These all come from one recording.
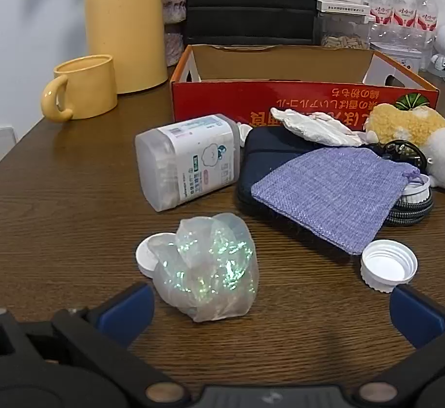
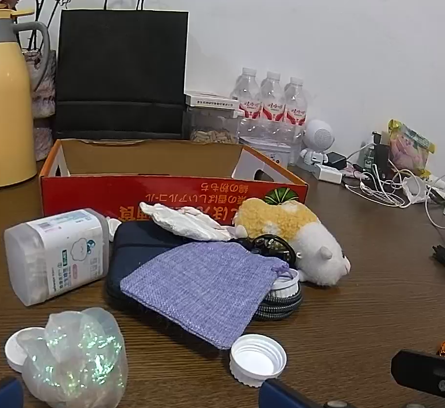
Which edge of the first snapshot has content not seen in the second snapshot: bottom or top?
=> bottom
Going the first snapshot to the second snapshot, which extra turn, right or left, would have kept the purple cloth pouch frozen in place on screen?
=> left
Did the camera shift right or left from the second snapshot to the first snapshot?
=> left
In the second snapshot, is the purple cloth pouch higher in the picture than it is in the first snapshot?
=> no
